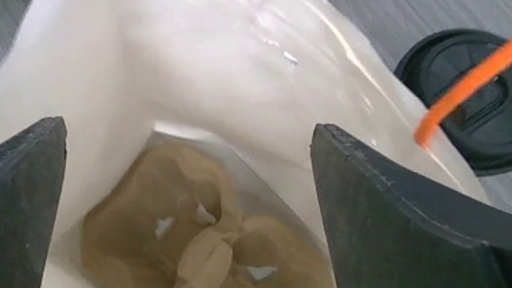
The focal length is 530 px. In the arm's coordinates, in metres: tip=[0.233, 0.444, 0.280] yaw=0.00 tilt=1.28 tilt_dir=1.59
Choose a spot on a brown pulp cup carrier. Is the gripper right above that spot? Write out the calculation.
Brown pulp cup carrier: pixel (171, 244)
Spot straight below the gripper: (207, 228)
Offset right in the image ~ -0.026 m
Offset up in the image ~ -0.006 m
Image right, in the arm's axes = (cos(yaw), sin(yaw)) = (cos(0.00), sin(0.00)) = (1.000, 0.000)
Image up, in the arm's axes = (-sin(yaw), cos(yaw)) = (0.000, 1.000)
Move = offset right * image right + offset up * image up = -0.026 * (1.000, 0.000) + (-0.006) * (0.000, 1.000) = (-0.026, -0.006) m
New position = tip + move = (0.233, 0.444) + (-0.026, -0.006) = (0.207, 0.438) m
Distance to move = sqrt((-0.026)**2 + (-0.006)**2) = 0.027 m
Lined up (within 0.02 m)? 0.027 >= 0.02, so no
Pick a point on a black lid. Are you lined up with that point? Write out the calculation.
Black lid: pixel (503, 125)
Spot straight below the gripper: (207, 228)
Offset right in the image ~ 0.163 m
Offset up in the image ~ 0.045 m
Image right, in the arm's axes = (cos(yaw), sin(yaw)) = (cos(0.00), sin(0.00)) = (1.000, 0.000)
Image up, in the arm's axes = (-sin(yaw), cos(yaw)) = (0.000, 1.000)
Move = offset right * image right + offset up * image up = 0.163 * (1.000, 0.000) + 0.045 * (0.000, 1.000) = (0.163, 0.045) m
New position = tip + move = (0.233, 0.444) + (0.163, 0.045) = (0.396, 0.489) m
Distance to move = sqrt(0.163**2 + 0.045**2) = 0.169 m
Lined up (within 0.02 m)? 0.169 >= 0.02, so no
